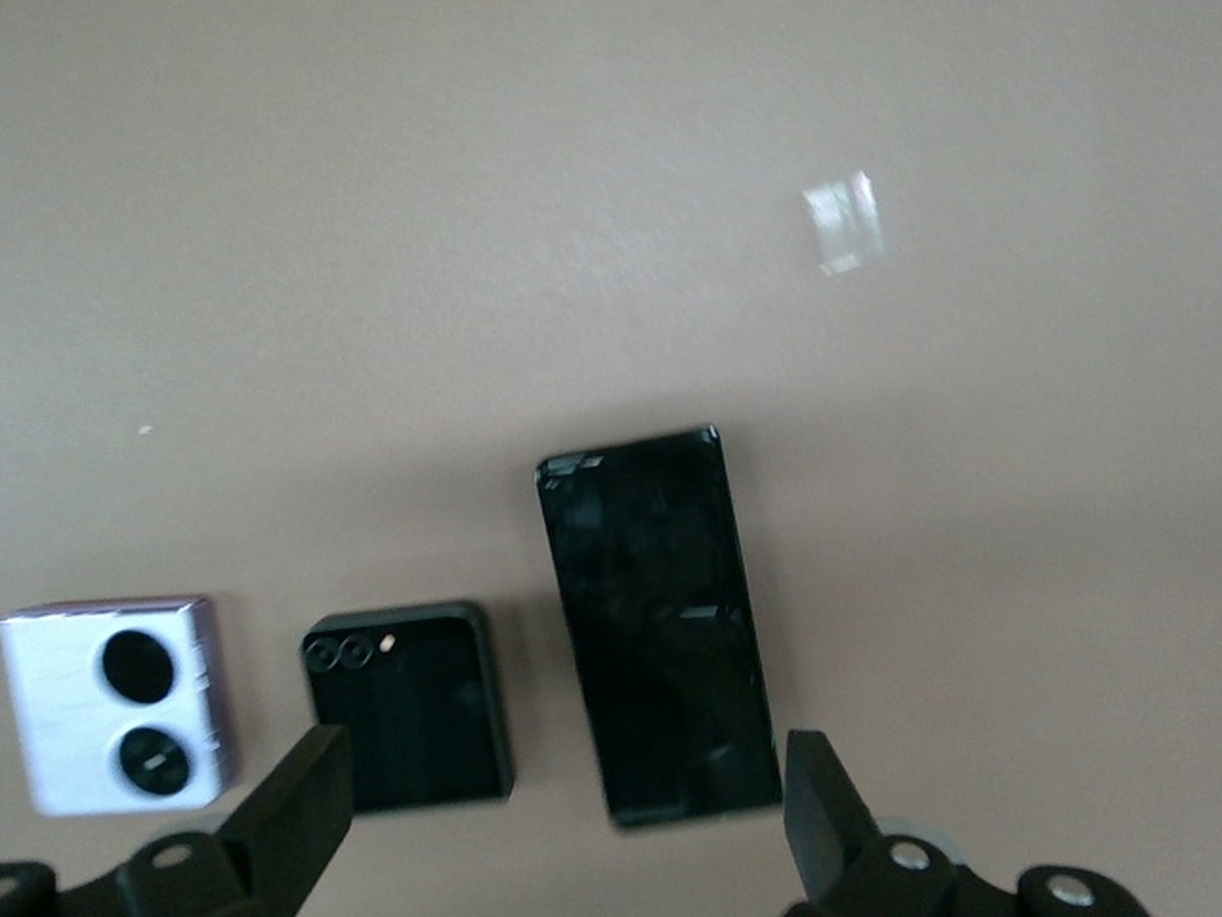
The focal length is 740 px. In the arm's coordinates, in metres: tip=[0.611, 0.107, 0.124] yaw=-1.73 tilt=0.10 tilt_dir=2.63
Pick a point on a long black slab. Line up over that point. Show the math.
Long black slab: at (659, 627)
Spot straight below the gripper: (600, 577)
Offset right in the picture ≈ 0.021 m
Offset up in the picture ≈ -0.019 m
Picture right, in the arm's axes = (cos(yaw), sin(yaw)) = (cos(-1.73), sin(-1.73)) = (-0.159, -0.987)
Picture up, in the arm's axes = (-sin(yaw), cos(yaw)) = (0.987, -0.159)
Move = offset right * picture right + offset up * picture up = 0.021 * (-0.159, -0.987) + (-0.019) * (0.987, -0.159) = (-0.022, -0.018) m
Goal = tip + move = (0.611, 0.107) + (-0.022, -0.018) = (0.589, 0.089) m
Distance to move = sqrt((-0.022)^2 + (-0.018)^2) = 0.028 m
Lined up already (within 0.02 m)? 0.028 >= 0.02, so no
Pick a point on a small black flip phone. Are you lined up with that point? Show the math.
Small black flip phone: at (409, 703)
Spot straight below the gripper: (600, 577)
Offset right in the picture ≈ -0.077 m
Offset up in the picture ≈ -0.052 m
Picture right, in the arm's axes = (cos(yaw), sin(yaw)) = (cos(-1.73), sin(-1.73)) = (-0.159, -0.987)
Picture up, in the arm's axes = (-sin(yaw), cos(yaw)) = (0.987, -0.159)
Move = offset right * picture right + offset up * picture up = -0.077 * (-0.159, -0.987) + (-0.052) * (0.987, -0.159) = (-0.039, 0.084) m
Goal = tip + move = (0.611, 0.107) + (-0.039, 0.084) = (0.572, 0.191) m
Distance to move = sqrt((-0.039)^2 + 0.084^2) = 0.093 m
Lined up (within 0.02 m)? 0.093 >= 0.02, so no
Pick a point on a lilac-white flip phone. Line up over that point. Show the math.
Lilac-white flip phone: at (117, 700)
Spot straight below the gripper: (600, 577)
Offset right in the picture ≈ -0.194 m
Offset up in the picture ≈ -0.049 m
Picture right, in the arm's axes = (cos(yaw), sin(yaw)) = (cos(-1.73), sin(-1.73)) = (-0.159, -0.987)
Picture up, in the arm's axes = (-sin(yaw), cos(yaw)) = (0.987, -0.159)
Move = offset right * picture right + offset up * picture up = -0.194 * (-0.159, -0.987) + (-0.049) * (0.987, -0.159) = (-0.018, 0.199) m
Goal = tip + move = (0.611, 0.107) + (-0.018, 0.199) = (0.593, 0.306) m
Distance to move = sqrt((-0.018)^2 + 0.199^2) = 0.200 m
Lined up already (within 0.02 m)? 0.200 >= 0.02, so no
